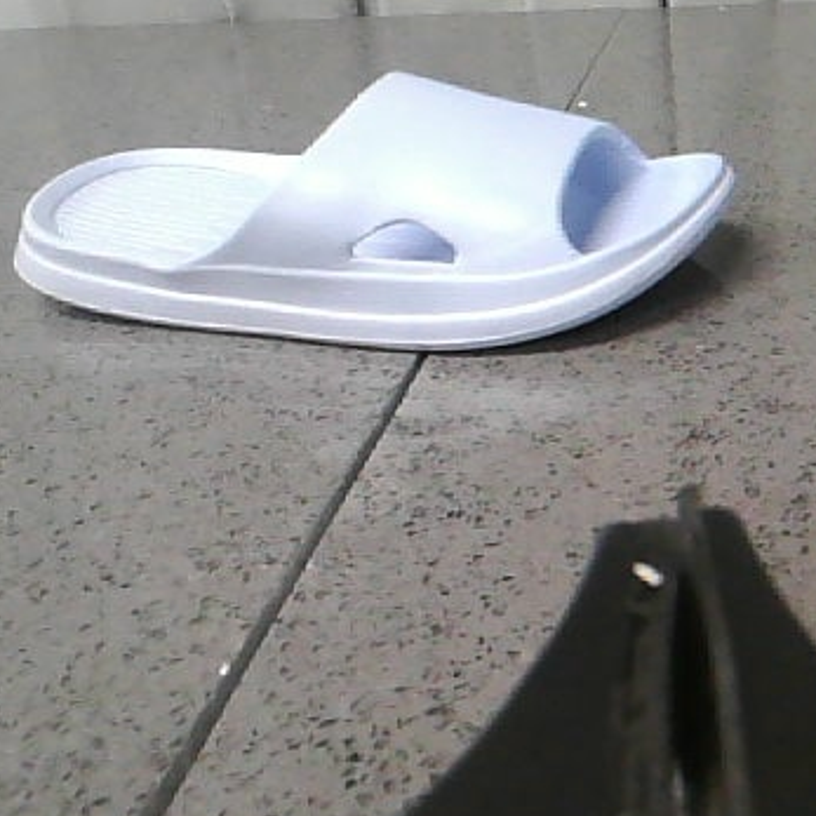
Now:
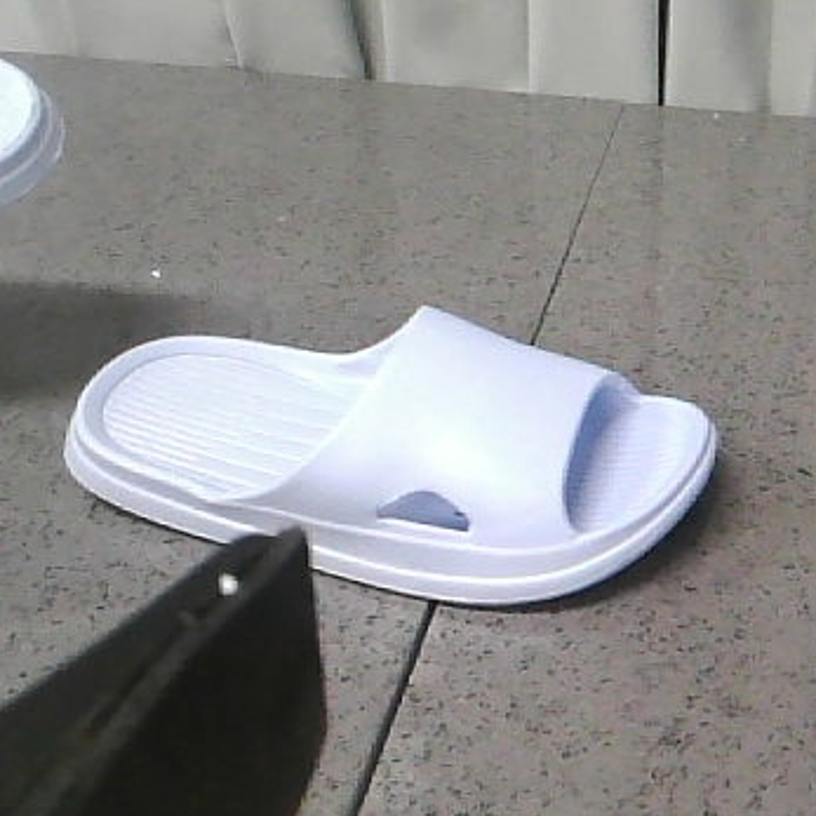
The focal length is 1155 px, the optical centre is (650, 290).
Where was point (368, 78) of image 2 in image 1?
[360, 15]
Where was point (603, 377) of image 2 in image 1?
[597, 128]
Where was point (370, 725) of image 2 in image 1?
[348, 451]
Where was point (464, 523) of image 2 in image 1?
[449, 253]
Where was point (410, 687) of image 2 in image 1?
[396, 418]
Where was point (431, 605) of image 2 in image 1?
[421, 356]
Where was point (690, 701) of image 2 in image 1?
[722, 405]
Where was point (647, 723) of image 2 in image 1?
[673, 425]
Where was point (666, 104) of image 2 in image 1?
[670, 5]
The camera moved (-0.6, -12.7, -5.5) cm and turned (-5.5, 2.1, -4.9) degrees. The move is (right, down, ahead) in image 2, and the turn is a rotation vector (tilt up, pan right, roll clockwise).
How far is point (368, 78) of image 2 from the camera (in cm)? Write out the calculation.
Match in image 1: (360, 15)
Lens distortion: small
With the camera's turn undone = (360, 15) rotated by (5.5, -2.1, 4.9) degrees = (336, -135)
Parallax in y = -135 - 78 = -213 px
Pixels from centre = -135 - 290 = -425 px
Depth = (focal length · move down - pixels from centre · move ahead) / parallax = (1155 · (-12.7) - (-425) · (-5.5)) / (-213) = (-14668.5 - 2337.5) / (-213) = -17006 / (-213) = 79.8 cm
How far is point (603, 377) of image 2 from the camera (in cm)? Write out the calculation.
Match in image 1: (597, 128)
Lens distortion: small
With the camera's turn undone = (597, 128) rotated by (5.5, -2.1, 4.9) degrees = (572, 7)
Parallax in y = 7 - 377 = -370 px
Pixels from centre = 7 - 290 = -283 px
Depth = (focal length · move down - pixels from centre · move ahead) / parallax = (1155 · (-12.7) - (-283) · (-5.5)) / (-370) = (-14668.5 - 1556.5) / (-370) = -16225 / (-370) = 43.9 cm
